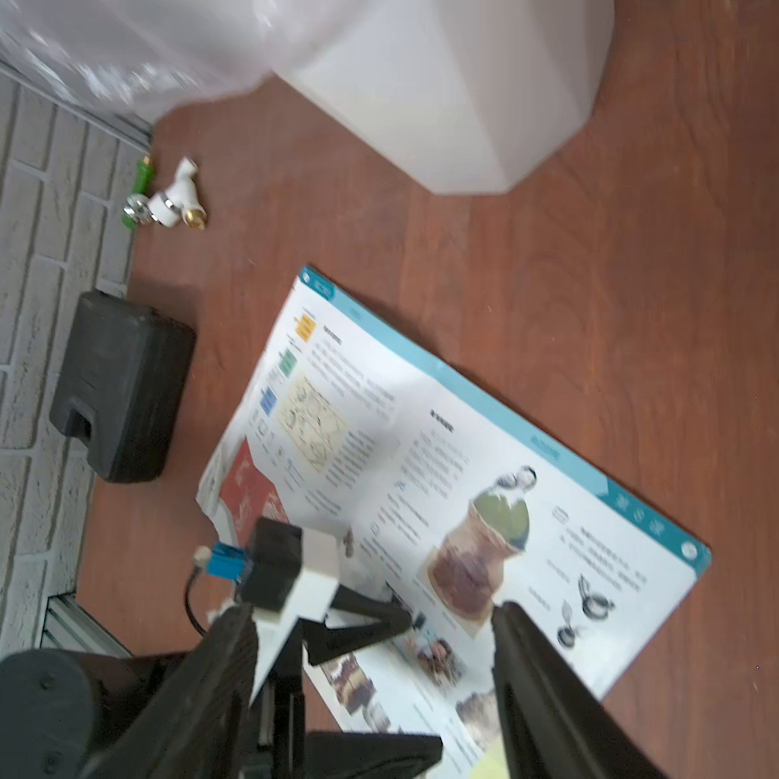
**Question:** The gripper needs to line up with the open illustrated paper book @ x=447, y=471; what side-to-side move does that take?
**Answer:** 47 mm to the right

**Question:** The gripper needs to line up with the white plastic-lined bin @ x=480, y=100; what side-to-side move does that take?
**Answer:** 49 mm to the right

**Question:** Forward gap along the tool axis between gripper tips and the white plastic-lined bin @ x=480, y=100?
**Answer:** 197 mm

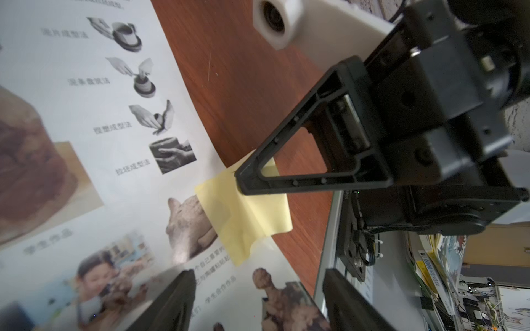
**Question:** The gripper needs to line up with the used sticky note @ x=249, y=217; what side-to-side move does that take?
**Answer:** 9 mm to the left

**Question:** Forward gap along the tool axis between gripper tips and the used sticky note @ x=249, y=217?
**Answer:** 39 mm

